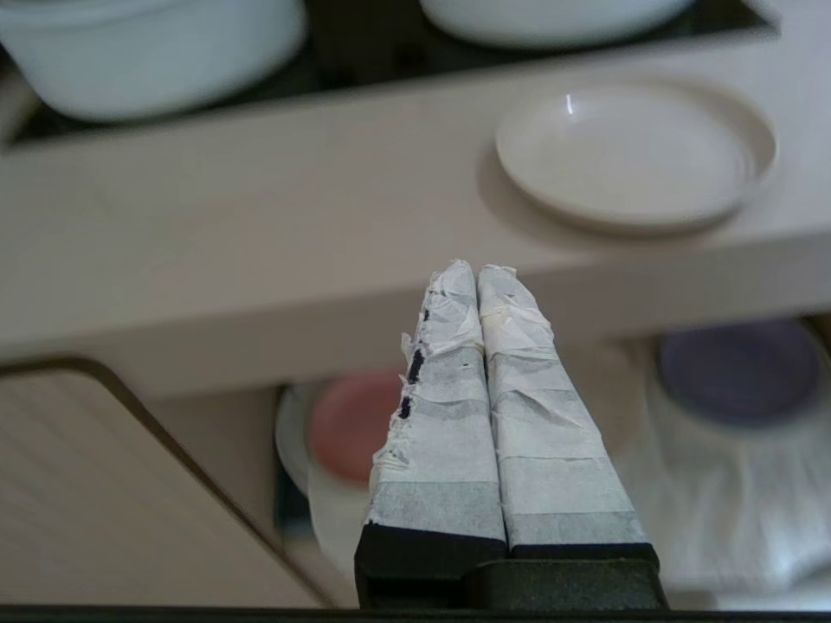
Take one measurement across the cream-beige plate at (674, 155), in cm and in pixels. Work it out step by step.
Physical size ≈ 19.5 cm
Edge pixels: (499, 155), (776, 155)
Apparent size = 776 − 499 = 277 px
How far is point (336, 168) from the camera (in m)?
0.48
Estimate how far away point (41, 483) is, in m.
0.54
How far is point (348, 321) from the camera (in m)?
0.40
